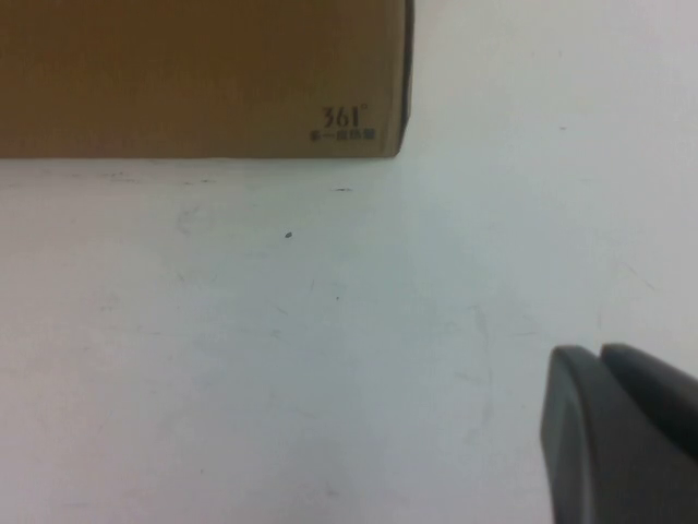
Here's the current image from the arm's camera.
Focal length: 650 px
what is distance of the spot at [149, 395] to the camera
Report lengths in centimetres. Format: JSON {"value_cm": 27.9}
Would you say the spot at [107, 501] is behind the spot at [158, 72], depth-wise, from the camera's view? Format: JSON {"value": false}
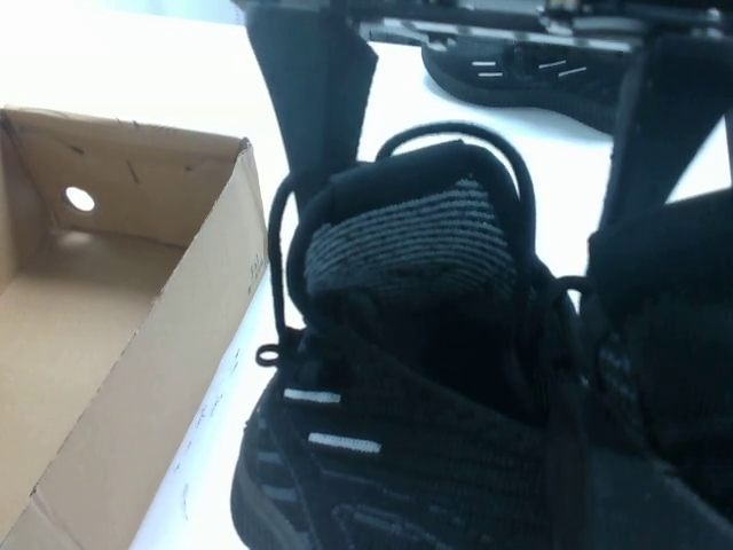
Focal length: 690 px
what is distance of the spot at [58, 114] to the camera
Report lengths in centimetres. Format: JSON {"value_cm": 50.6}
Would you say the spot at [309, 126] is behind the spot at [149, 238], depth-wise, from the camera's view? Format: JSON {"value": false}
